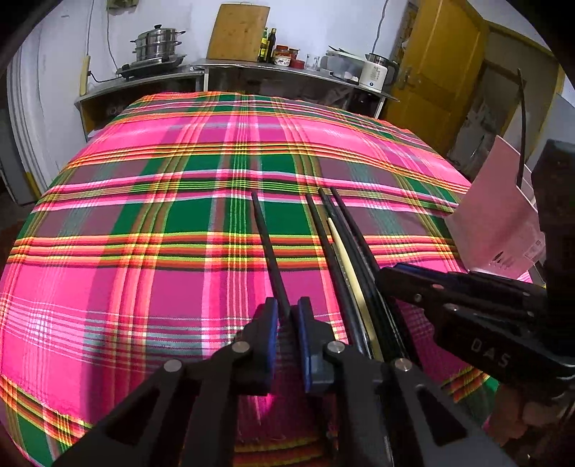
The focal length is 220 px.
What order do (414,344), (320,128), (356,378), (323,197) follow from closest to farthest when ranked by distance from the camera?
1. (356,378)
2. (414,344)
3. (323,197)
4. (320,128)

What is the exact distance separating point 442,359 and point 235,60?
147.1 centimetres

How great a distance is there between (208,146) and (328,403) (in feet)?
0.85

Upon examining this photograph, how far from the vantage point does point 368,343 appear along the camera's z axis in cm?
11.8

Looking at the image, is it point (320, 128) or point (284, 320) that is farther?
point (320, 128)

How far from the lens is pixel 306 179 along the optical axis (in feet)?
0.69

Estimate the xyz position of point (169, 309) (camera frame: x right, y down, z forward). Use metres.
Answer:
(-0.066, 0.036, 0.112)

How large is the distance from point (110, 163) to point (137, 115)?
18.4cm

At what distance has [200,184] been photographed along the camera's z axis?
0.18 meters

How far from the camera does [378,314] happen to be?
0.13m

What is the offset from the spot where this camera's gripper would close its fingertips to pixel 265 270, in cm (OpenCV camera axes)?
(-1.2, -2.0, 1.1)

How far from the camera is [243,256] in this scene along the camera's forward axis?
0.14 metres

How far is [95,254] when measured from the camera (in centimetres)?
11.8

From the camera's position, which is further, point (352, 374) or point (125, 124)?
point (125, 124)

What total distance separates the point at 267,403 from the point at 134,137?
0.33 meters

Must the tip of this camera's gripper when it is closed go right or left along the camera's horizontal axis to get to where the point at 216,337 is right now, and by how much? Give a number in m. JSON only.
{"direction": "left", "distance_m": 0.036}

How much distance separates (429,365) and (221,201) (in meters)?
0.20

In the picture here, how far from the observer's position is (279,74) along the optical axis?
1.09 m

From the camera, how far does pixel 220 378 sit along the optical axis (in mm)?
61

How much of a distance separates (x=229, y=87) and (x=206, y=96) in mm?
974

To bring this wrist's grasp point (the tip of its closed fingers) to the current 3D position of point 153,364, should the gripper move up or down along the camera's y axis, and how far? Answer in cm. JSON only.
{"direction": "down", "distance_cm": 2.8}

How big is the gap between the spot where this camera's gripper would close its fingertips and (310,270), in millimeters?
31

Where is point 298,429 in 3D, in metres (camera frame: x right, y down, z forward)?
(0.007, 0.093, 0.084)

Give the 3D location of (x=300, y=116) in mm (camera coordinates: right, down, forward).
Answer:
(29, -228, 339)

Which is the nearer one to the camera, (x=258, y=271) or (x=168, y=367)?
(x=168, y=367)

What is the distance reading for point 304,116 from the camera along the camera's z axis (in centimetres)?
34.7

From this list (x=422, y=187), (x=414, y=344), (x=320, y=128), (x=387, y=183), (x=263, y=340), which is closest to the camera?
(x=263, y=340)
